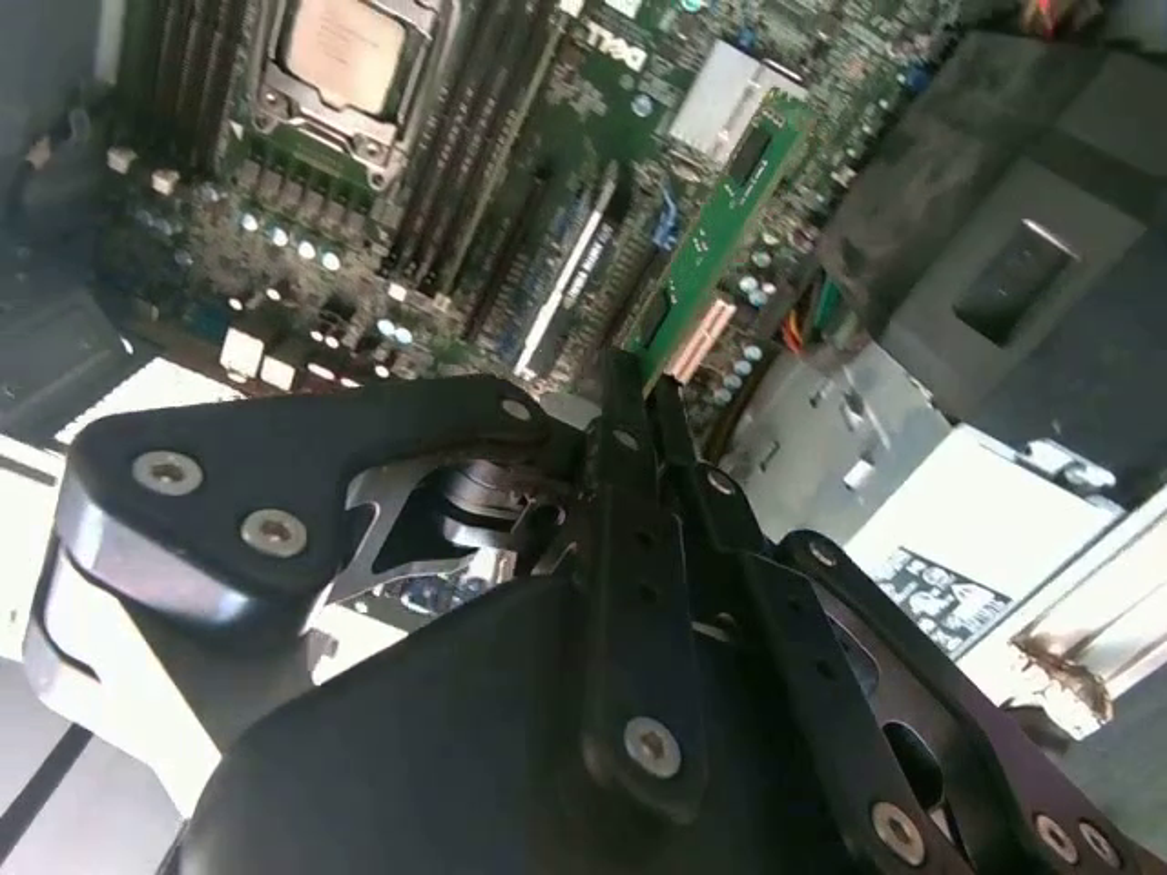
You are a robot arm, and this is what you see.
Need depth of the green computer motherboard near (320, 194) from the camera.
33.6 cm
